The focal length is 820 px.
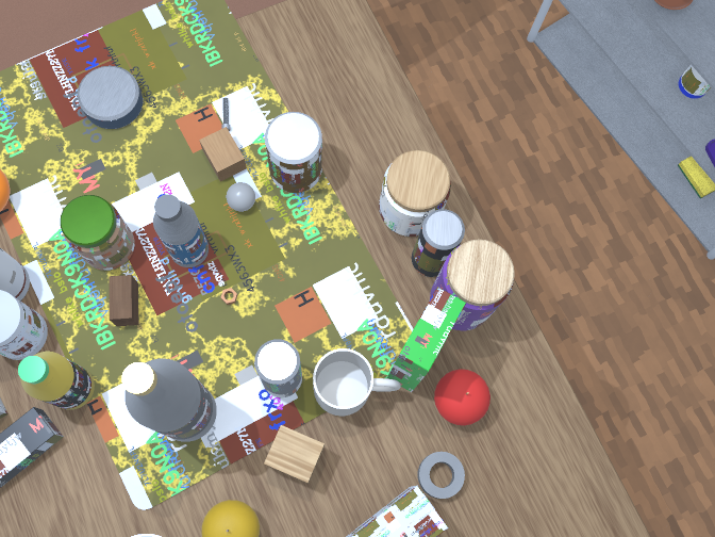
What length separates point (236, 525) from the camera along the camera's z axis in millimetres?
973

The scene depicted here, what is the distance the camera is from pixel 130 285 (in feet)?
3.495

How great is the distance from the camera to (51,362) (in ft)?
3.105

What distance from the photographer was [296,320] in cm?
110.6

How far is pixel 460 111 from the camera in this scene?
1.975m

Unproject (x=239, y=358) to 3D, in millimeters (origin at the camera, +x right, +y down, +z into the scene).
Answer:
(-156, 119, 1088)

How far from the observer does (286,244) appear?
1134 mm

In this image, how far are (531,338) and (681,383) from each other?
2.834 feet

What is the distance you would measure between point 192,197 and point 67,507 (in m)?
0.435

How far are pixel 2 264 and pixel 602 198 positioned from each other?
4.514 feet

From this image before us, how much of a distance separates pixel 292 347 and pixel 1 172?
0.475 meters

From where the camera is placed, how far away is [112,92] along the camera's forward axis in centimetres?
114.8

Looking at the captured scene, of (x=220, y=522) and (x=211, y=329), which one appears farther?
(x=211, y=329)

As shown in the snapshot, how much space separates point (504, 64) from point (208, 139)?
3.597 ft

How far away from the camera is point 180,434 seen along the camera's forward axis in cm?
95.7

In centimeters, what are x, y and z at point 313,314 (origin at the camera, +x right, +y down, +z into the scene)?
(-6.0, 6.2, 110.9)

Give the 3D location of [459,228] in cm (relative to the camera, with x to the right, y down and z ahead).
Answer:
(12.5, -4.9, 101.3)

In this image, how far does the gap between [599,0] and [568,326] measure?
2.411ft

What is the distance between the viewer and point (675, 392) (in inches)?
71.23
